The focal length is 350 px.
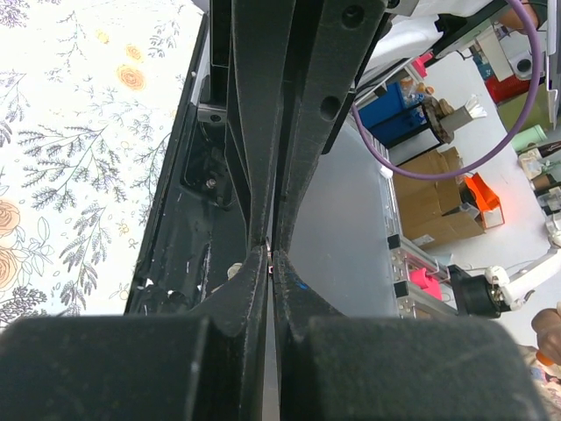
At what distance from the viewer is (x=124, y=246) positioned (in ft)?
1.071

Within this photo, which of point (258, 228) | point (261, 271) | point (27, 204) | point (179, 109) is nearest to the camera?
point (261, 271)

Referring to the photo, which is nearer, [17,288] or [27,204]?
[17,288]

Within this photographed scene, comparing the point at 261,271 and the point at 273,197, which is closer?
the point at 261,271

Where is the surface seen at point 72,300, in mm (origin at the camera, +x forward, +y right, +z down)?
(279, -165, 71)

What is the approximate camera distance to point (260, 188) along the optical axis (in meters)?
0.144

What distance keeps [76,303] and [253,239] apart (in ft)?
0.690

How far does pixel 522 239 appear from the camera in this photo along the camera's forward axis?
1943 millimetres

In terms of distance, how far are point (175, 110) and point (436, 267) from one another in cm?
70.0

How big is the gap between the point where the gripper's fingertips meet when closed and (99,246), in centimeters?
22.4

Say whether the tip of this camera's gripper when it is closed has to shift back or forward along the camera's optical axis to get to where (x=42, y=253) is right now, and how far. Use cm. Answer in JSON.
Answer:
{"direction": "forward", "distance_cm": 12.6}

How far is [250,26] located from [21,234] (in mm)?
259

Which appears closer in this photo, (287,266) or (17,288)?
(287,266)

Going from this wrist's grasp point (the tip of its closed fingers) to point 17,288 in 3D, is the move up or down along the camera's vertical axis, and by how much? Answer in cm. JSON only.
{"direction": "down", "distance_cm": 3.9}

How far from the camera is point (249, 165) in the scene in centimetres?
14.2

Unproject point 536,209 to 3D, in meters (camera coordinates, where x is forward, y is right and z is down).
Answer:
(1.956, 1.511, -0.026)

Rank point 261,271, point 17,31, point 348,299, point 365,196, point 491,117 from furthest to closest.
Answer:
point 491,117 > point 365,196 > point 348,299 > point 17,31 > point 261,271

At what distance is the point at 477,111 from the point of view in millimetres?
2075

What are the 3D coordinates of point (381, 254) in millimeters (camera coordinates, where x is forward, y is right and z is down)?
(703, 221, 84)

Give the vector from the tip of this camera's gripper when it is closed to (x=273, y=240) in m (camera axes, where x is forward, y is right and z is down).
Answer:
(0.002, 0.001, -0.006)

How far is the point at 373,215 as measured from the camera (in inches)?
29.17

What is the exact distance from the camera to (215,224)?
0.416 meters

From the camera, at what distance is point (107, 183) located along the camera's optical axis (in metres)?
0.337

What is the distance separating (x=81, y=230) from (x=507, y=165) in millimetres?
2450

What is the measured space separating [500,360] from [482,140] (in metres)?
2.642

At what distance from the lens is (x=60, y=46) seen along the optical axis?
1.165 feet

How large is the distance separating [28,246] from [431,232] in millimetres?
2120
